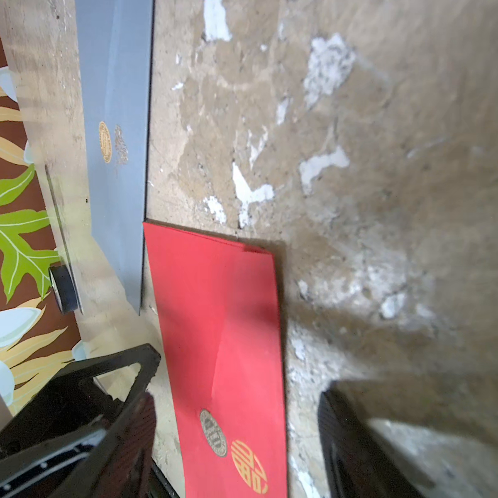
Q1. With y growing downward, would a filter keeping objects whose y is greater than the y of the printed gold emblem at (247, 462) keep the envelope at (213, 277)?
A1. No.

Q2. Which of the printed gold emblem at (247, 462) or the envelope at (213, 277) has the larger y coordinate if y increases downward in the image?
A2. The printed gold emblem.

